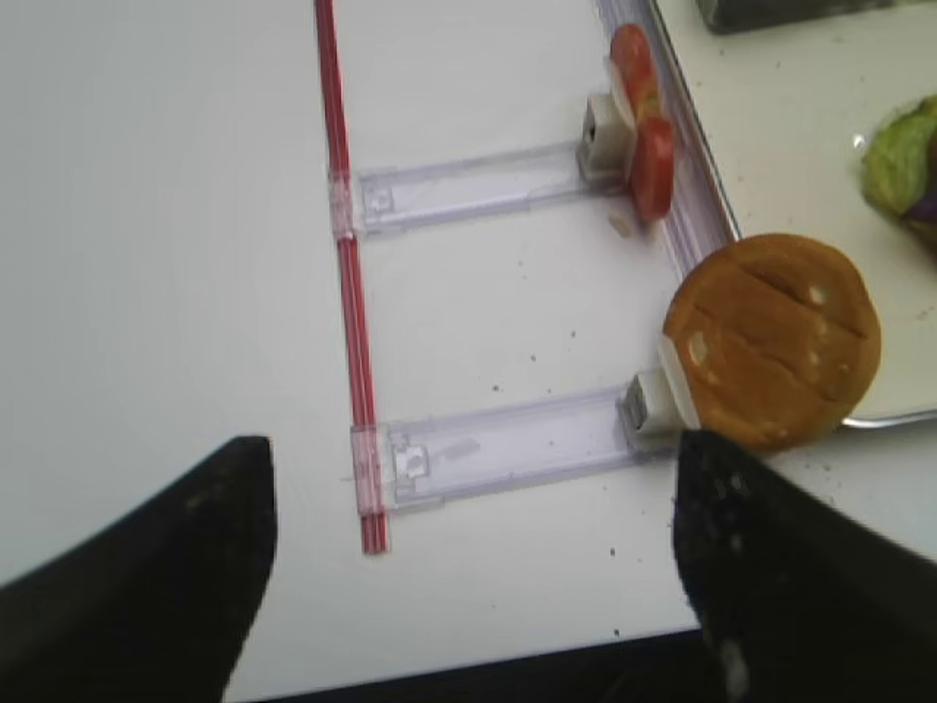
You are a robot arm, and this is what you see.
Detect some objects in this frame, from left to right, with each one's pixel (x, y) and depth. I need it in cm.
red plastic strip: [374, 527]; 31.0 cm
clear plastic rail: [384, 199]; 37.9 cm
clear plastic rail: [429, 462]; 32.1 cm
red toy tomato slice: [653, 164]; 31.5 cm
brown toy bun: [776, 339]; 28.1 cm
white tray: [781, 110]; 38.4 cm
green toy lettuce: [899, 177]; 34.5 cm

